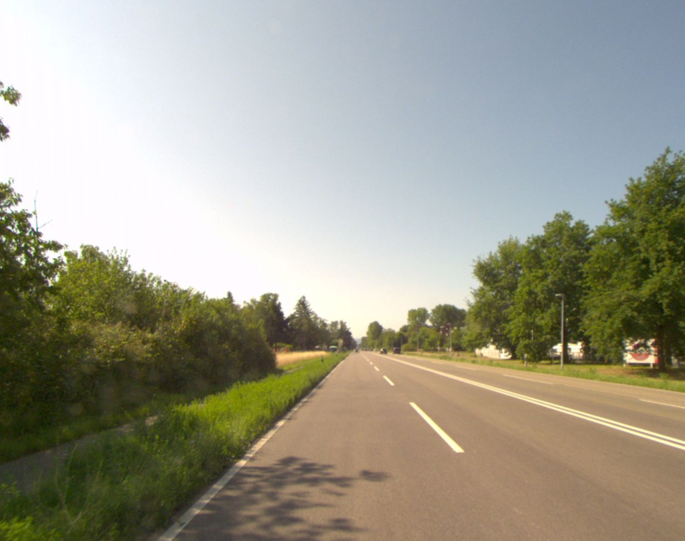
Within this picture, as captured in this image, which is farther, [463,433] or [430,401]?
[430,401]

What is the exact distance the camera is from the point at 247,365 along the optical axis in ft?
84.8

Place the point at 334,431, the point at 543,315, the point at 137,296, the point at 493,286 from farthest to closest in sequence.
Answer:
the point at 493,286 > the point at 543,315 > the point at 137,296 > the point at 334,431

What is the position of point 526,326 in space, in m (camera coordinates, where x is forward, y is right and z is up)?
(42.94, 17.67, -5.43)

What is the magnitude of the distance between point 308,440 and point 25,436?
569 cm

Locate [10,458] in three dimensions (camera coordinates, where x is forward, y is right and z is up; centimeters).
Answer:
(694, -522, -296)

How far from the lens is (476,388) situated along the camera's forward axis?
651 inches

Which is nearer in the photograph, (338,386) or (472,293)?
(338,386)

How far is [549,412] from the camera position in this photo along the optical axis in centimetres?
1039

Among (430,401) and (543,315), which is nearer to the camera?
(430,401)

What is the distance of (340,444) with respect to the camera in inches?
296

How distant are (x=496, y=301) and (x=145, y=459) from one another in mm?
57143

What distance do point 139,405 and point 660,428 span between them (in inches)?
494

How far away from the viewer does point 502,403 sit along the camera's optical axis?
1203 centimetres

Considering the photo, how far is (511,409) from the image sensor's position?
1089 cm

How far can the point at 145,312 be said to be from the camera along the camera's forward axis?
744 inches

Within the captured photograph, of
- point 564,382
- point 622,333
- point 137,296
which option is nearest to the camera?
point 137,296

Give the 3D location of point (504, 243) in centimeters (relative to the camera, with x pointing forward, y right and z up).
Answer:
(6158, 2166, 323)

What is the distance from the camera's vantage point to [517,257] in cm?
5623

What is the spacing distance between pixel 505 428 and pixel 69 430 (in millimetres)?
8568

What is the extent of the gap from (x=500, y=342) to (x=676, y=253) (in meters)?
30.3

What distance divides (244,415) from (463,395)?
25.7 feet

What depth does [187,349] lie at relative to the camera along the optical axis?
19293mm
